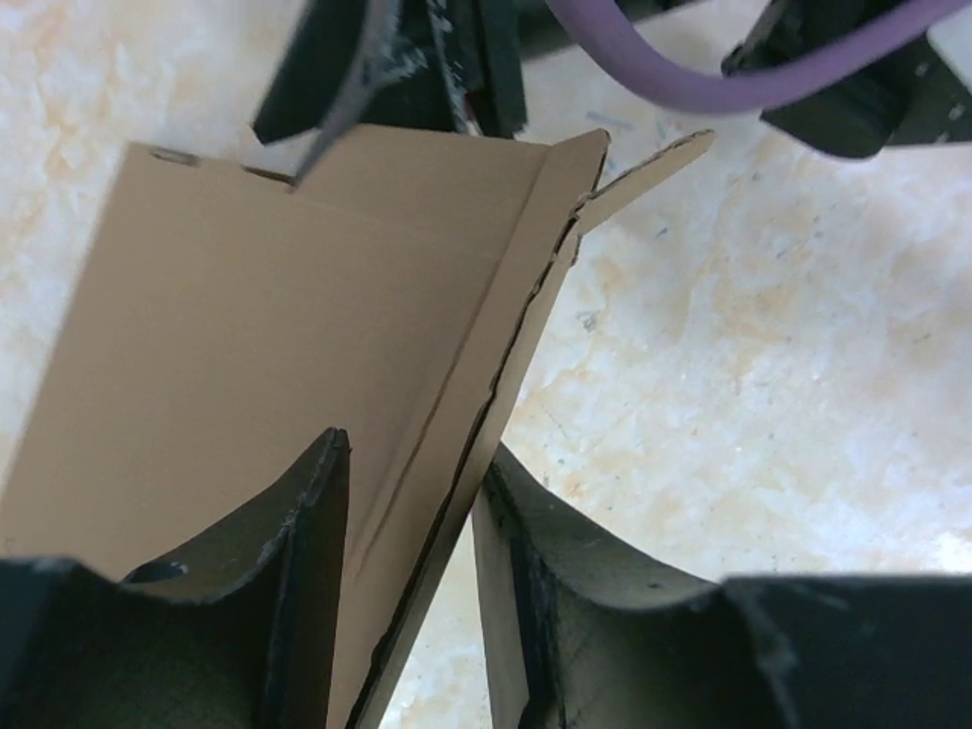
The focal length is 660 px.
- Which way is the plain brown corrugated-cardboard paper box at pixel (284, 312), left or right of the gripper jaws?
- From what I can see, left.
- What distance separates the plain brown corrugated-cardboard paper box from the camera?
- I'd estimate 20.4 cm.
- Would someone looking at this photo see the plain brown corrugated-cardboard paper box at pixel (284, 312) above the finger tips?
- Yes.
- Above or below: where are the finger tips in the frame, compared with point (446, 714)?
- The finger tips appear above point (446, 714) in the frame.
